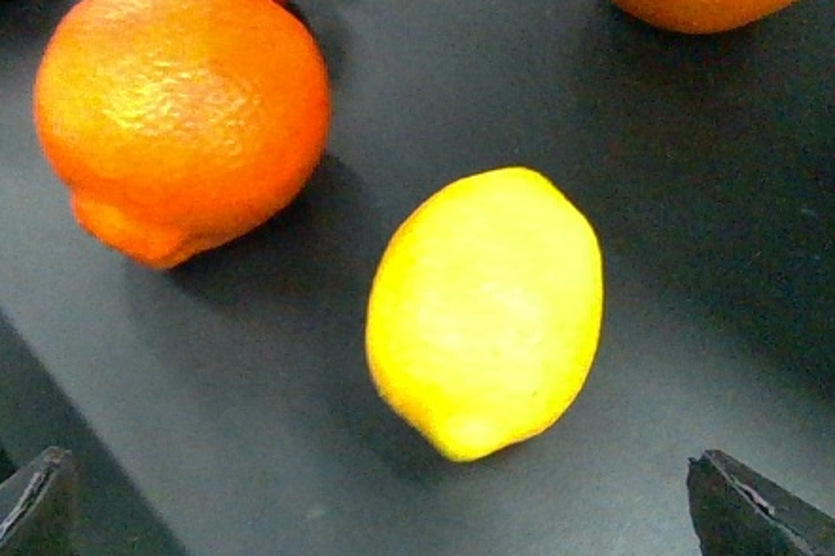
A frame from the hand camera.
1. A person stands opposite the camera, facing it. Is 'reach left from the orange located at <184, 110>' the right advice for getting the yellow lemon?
yes
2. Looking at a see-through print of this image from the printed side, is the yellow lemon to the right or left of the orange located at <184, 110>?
right
